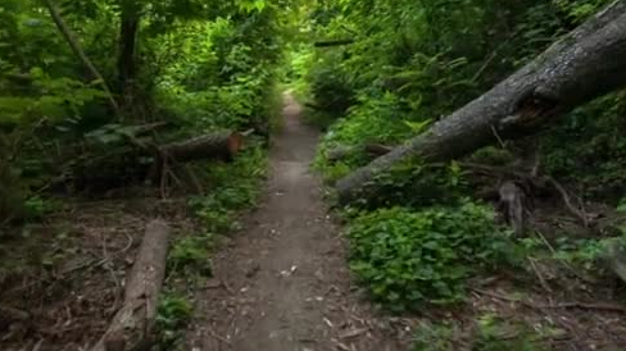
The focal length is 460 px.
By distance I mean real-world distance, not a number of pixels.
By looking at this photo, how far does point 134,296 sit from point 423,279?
233cm

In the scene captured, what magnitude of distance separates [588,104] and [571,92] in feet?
4.01

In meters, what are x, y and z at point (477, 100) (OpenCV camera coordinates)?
(2.09, -0.96, 6.00)

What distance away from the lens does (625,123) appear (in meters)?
5.90

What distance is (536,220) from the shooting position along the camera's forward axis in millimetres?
4994

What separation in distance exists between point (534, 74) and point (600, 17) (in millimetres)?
973

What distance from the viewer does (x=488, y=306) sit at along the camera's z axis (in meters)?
3.64

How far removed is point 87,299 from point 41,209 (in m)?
1.69

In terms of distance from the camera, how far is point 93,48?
654 cm

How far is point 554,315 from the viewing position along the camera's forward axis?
3.53m

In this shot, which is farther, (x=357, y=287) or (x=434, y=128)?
(x=434, y=128)

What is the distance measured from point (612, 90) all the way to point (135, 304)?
5409mm

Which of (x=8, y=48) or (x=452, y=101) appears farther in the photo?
(x=452, y=101)

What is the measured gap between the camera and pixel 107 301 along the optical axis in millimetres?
3794

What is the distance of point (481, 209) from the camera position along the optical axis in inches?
187

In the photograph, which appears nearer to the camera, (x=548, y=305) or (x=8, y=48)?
(x=548, y=305)

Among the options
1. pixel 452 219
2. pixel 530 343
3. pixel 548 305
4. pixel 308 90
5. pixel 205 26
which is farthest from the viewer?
pixel 308 90

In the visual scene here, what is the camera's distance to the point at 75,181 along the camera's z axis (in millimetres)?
6004

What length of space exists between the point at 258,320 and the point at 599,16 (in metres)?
5.10

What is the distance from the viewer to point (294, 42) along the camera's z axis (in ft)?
44.9

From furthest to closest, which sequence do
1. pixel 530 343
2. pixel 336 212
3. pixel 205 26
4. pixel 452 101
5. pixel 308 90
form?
pixel 308 90, pixel 205 26, pixel 452 101, pixel 336 212, pixel 530 343

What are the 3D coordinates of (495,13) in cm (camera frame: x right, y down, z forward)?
(285, -254, 737)

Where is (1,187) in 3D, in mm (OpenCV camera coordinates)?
(-2829, 111, 4063)
